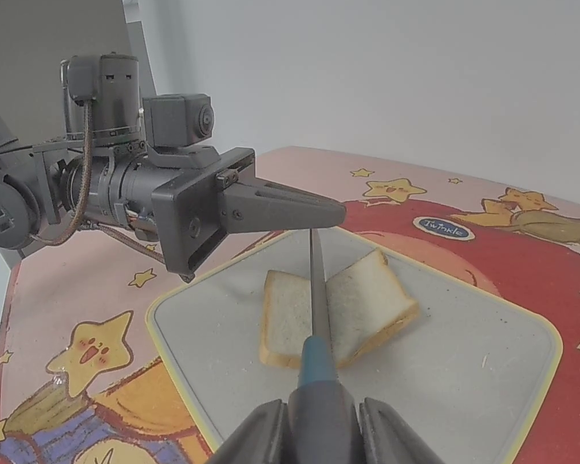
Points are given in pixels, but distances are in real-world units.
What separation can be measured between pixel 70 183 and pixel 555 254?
1.324ft

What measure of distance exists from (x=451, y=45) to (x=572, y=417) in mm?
427

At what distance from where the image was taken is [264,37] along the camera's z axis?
591 millimetres

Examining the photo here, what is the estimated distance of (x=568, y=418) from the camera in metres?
0.095

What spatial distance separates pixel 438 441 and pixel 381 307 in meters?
0.080

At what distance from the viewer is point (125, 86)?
6.97 inches

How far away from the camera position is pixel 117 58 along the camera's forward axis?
0.540 ft

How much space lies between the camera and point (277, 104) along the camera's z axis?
0.651 m

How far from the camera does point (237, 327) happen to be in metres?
0.202

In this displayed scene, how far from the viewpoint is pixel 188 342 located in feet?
0.647

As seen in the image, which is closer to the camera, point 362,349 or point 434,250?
point 362,349

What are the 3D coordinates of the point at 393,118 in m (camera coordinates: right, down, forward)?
(0.164, -0.186, 0.450)

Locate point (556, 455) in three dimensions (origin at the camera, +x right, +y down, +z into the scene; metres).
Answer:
(0.123, 0.104, 0.083)

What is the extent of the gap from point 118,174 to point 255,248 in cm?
14.7

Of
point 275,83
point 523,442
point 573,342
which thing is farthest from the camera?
point 275,83

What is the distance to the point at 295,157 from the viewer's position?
572mm

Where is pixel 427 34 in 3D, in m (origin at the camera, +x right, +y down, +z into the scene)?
(0.184, -0.281, 0.348)

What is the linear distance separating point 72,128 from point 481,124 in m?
0.445

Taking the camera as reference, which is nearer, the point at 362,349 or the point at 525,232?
the point at 362,349

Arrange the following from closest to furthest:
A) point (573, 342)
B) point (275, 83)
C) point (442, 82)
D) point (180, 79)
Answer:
point (573, 342), point (442, 82), point (275, 83), point (180, 79)

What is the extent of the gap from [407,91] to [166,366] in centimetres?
46.2

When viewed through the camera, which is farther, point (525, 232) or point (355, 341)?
point (525, 232)

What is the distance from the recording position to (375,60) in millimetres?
429
